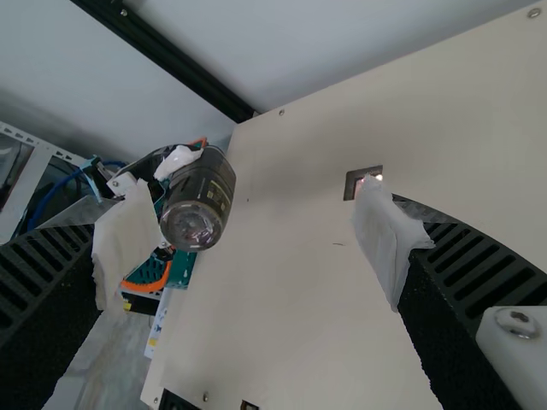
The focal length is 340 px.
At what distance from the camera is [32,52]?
0.84 m

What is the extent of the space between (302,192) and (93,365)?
2.77m

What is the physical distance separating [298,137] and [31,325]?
24.35 inches

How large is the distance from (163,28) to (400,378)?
730 mm

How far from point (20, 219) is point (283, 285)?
3.297 ft

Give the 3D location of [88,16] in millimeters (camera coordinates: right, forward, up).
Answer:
(-385, 687, 389)

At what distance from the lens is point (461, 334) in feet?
0.21

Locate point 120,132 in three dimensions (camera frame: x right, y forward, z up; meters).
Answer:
(-0.537, 1.163, 0.250)

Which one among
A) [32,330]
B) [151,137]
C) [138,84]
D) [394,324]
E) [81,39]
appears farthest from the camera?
[151,137]

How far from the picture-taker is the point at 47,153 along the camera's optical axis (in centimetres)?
112.7

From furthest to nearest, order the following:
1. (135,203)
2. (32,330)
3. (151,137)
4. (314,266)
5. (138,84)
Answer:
(151,137) > (138,84) > (314,266) > (135,203) > (32,330)

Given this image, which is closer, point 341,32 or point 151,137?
point 341,32

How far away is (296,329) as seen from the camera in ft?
1.60

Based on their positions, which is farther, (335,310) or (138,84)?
(138,84)

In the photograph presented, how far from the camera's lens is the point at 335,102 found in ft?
2.03

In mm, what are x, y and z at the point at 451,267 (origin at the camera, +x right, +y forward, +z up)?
(40, 75, -14)

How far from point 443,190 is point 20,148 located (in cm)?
125.1

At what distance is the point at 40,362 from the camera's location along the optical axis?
6.9 centimetres

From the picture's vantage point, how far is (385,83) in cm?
55.1

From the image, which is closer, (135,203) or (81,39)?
(135,203)

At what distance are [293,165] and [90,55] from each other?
1.929ft

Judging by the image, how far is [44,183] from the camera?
47.96 inches

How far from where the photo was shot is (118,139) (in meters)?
1.22
